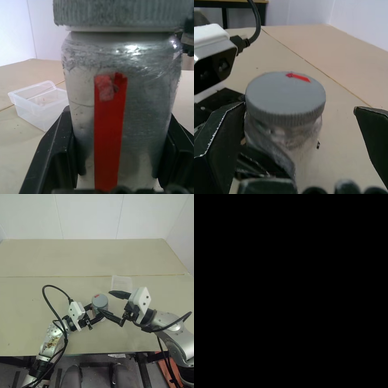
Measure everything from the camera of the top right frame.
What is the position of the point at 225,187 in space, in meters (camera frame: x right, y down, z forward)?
(-0.026, 0.035, 0.068)

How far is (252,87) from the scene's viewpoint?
105mm

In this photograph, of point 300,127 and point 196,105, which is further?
point 196,105

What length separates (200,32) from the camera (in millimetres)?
124

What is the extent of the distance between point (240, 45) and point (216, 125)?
0.11 meters

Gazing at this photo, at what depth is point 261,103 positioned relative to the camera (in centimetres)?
9.1

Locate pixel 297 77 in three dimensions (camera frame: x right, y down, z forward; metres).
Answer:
(0.004, -0.013, 0.116)

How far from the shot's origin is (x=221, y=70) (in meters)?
0.15

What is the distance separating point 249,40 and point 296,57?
37.0cm

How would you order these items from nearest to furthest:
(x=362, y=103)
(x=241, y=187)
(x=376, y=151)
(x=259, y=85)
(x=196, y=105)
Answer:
1. (x=241, y=187)
2. (x=376, y=151)
3. (x=259, y=85)
4. (x=196, y=105)
5. (x=362, y=103)

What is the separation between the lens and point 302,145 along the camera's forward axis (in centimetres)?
10.5

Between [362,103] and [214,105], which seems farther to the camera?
[362,103]

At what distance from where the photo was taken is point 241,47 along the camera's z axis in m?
0.17

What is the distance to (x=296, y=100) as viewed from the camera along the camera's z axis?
0.10m

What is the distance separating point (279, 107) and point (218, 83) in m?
0.09

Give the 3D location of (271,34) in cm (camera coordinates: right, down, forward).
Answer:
(-7.5, -24.6, 68.3)

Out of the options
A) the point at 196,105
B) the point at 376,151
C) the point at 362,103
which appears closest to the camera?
the point at 376,151

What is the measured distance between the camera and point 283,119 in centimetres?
8.7

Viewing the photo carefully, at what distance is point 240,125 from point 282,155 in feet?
0.10

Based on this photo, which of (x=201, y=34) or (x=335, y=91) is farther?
(x=335, y=91)

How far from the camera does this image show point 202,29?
0.419 feet
